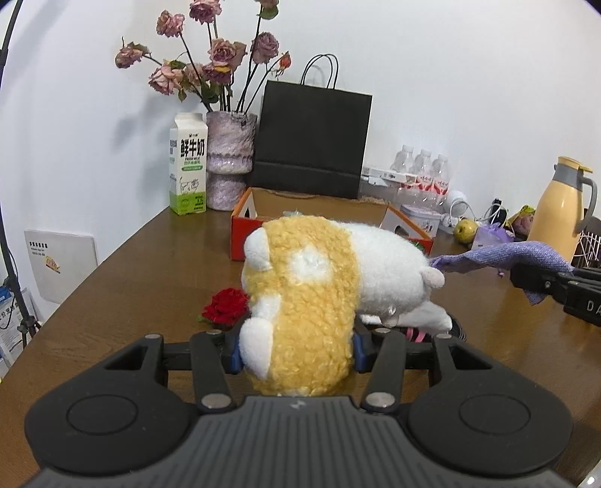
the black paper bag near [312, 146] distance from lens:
615 mm
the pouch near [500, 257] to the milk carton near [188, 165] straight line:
588 mm
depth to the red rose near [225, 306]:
271 mm
